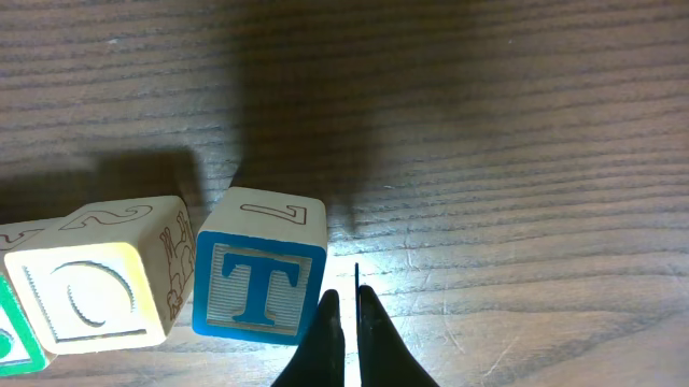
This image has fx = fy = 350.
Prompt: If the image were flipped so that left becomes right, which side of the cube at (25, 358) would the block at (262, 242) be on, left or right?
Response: left

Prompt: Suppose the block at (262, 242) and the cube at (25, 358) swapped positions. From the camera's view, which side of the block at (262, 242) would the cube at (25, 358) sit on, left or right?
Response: right

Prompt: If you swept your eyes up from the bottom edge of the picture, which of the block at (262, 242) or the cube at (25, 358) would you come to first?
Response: the cube

